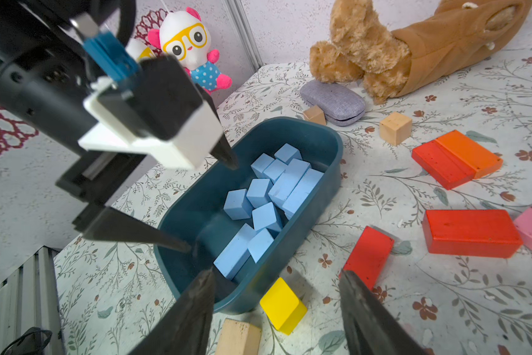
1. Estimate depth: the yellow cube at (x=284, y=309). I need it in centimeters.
19.1
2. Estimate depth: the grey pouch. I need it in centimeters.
35.3
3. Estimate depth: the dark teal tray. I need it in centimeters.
30.5
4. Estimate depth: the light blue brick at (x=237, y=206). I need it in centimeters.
29.1
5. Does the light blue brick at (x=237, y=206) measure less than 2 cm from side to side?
no
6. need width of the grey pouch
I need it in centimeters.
6.0
